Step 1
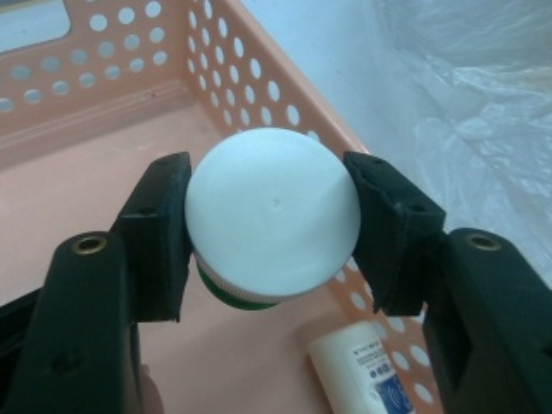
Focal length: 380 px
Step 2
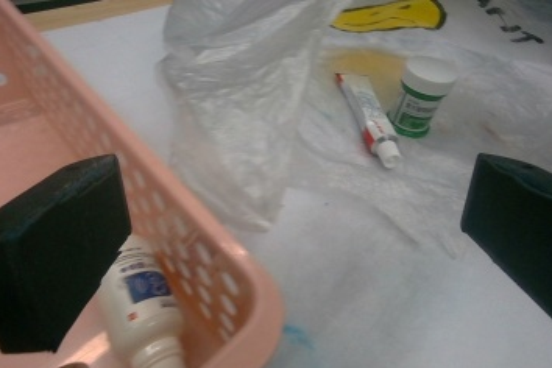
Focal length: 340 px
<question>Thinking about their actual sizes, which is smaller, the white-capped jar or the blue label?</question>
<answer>the blue label</answer>
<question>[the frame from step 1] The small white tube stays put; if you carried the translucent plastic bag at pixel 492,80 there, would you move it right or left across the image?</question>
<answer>left</answer>
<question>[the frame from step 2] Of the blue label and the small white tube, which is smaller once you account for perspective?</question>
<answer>the blue label</answer>
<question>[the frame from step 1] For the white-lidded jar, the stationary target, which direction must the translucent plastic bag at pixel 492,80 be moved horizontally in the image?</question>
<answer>left</answer>
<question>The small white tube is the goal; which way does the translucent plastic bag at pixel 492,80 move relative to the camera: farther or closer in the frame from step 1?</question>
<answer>closer</answer>
